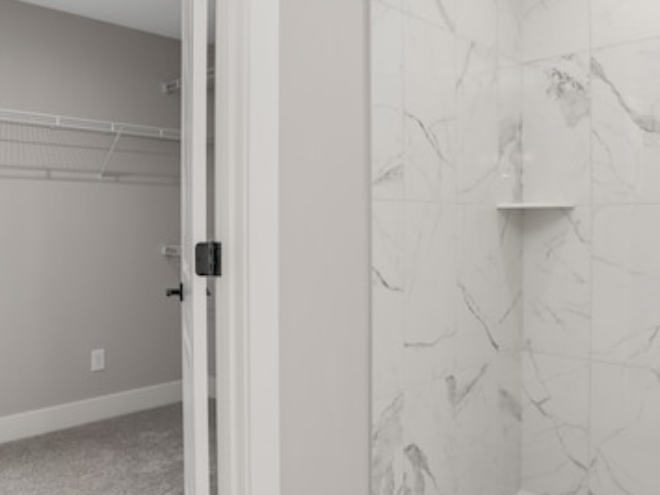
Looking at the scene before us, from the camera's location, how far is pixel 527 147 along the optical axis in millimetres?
2403

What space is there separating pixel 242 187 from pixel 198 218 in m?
0.18

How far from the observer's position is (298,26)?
5.23 feet

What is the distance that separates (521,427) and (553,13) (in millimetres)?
1732

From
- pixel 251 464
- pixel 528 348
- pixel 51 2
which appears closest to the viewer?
pixel 251 464

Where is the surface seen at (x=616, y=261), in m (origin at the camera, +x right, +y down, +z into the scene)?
(1.10, 0.05, 2.17)

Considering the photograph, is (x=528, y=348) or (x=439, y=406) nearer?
(x=439, y=406)

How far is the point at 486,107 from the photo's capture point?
223 centimetres

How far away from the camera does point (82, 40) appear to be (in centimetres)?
365

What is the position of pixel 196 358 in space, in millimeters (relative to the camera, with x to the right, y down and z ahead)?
(-353, 293, 1581)

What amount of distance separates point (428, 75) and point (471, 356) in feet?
3.45

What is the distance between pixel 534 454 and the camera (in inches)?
95.9

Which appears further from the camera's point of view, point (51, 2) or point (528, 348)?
point (51, 2)

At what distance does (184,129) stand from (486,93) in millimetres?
1148

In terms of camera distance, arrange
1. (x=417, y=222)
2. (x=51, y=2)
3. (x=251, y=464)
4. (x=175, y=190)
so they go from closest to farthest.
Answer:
(x=251, y=464), (x=417, y=222), (x=51, y=2), (x=175, y=190)

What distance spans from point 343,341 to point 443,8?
1221mm

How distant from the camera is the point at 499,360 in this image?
2.34 meters

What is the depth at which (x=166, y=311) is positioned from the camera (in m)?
4.05

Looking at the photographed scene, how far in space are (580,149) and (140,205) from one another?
9.26ft

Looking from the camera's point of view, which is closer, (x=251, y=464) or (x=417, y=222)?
(x=251, y=464)

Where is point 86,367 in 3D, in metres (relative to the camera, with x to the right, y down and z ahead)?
(-1.50, 0.74, 3.71)

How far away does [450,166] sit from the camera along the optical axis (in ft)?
6.80

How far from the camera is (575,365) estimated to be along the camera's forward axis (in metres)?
2.31
